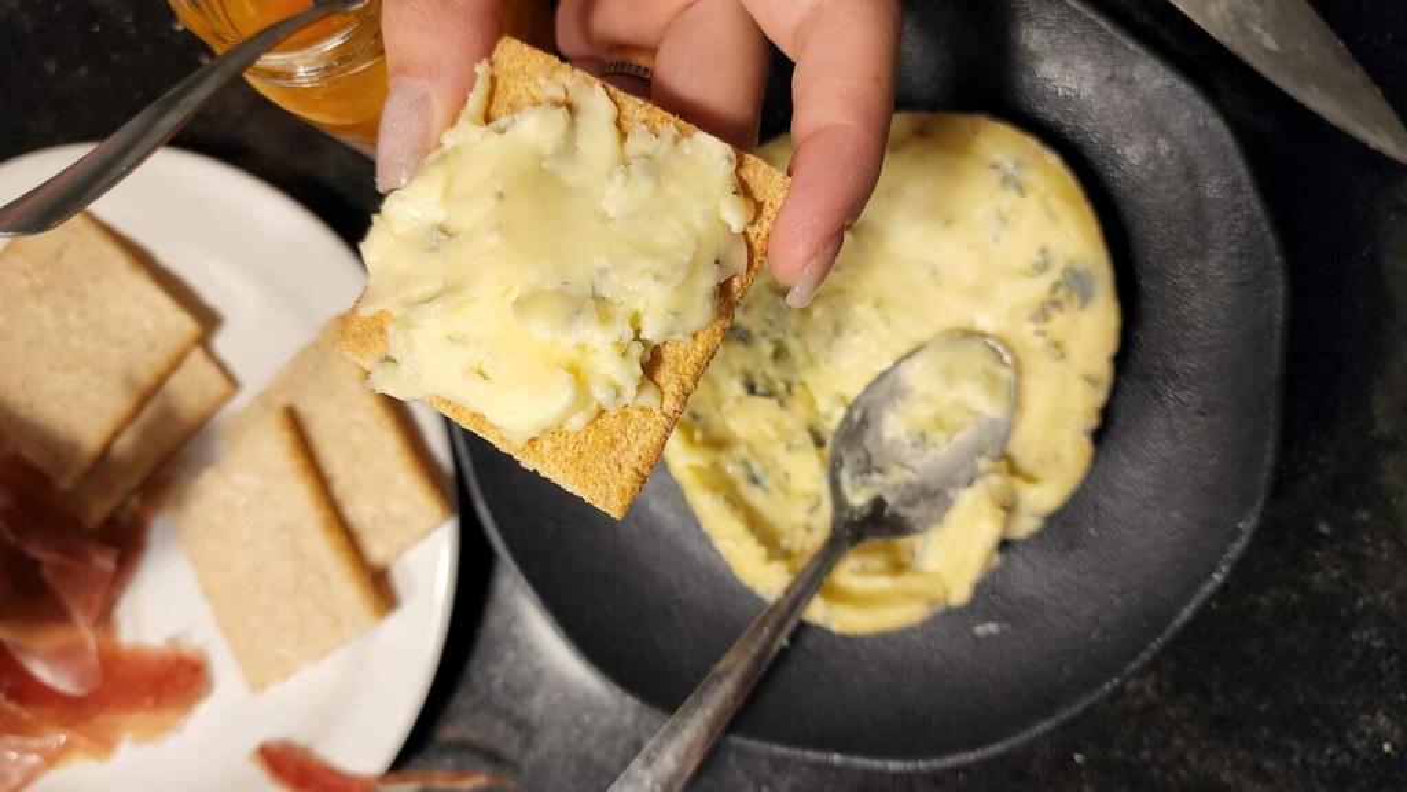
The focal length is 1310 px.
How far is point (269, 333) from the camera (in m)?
0.289
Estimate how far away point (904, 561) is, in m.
0.280
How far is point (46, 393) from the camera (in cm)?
28.3
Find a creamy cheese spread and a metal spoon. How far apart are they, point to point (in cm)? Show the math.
Creamy cheese spread: at (881, 308), depth: about 27.3 cm
Metal spoon: at (863, 514), depth: about 27.4 cm
Offset across the image: about 4.3 cm
Depth offset = 27.4 - 27.3 = 0.1 cm
Straight-line distance = sqrt(offset across the image^2 + depth offset^2) = sqrt(4.3^2 + 0.1^2) = 4.3 cm
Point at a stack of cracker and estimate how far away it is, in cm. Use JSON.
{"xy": [305, 514], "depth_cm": 28.0}
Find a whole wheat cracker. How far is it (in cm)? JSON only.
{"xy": [671, 362], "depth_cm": 21.7}
